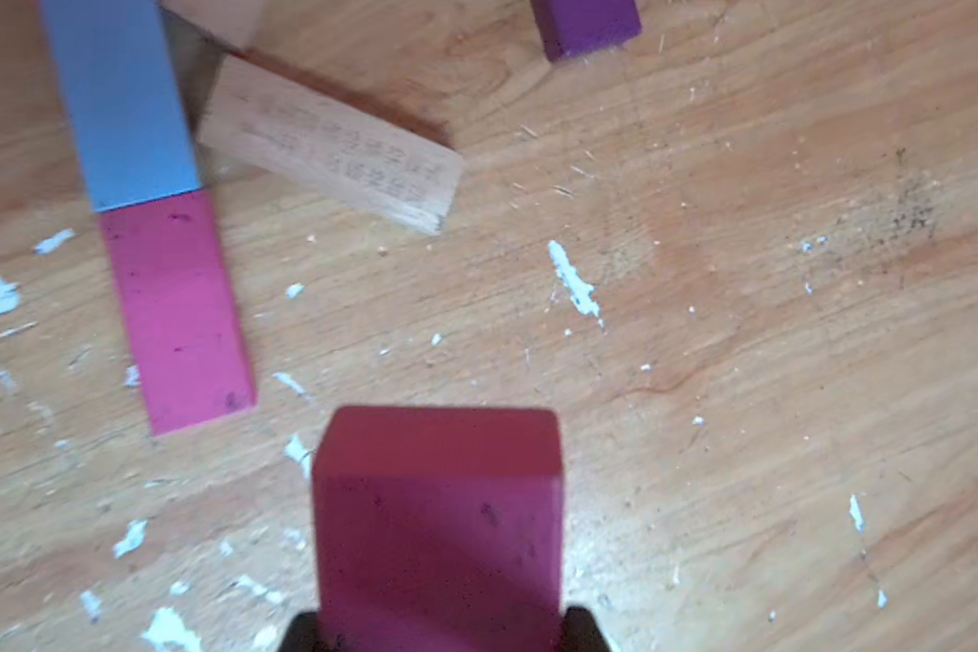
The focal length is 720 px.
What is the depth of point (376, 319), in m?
0.228
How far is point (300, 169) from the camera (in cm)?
20.8
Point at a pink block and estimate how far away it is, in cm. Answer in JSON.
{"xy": [440, 485], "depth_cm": 7.9}
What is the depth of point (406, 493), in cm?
7.9
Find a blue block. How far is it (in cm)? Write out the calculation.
Pixel: (103, 19)
Edges: (64, 98), (172, 71)
Apparent span = √((172 − 64)² + (98 − 71)²) = 111 px
True span ≈ 2.9 cm
Distance from the camera = focal length × true span / apparent span = 720 × 2.9 / 111 = 18.8 cm
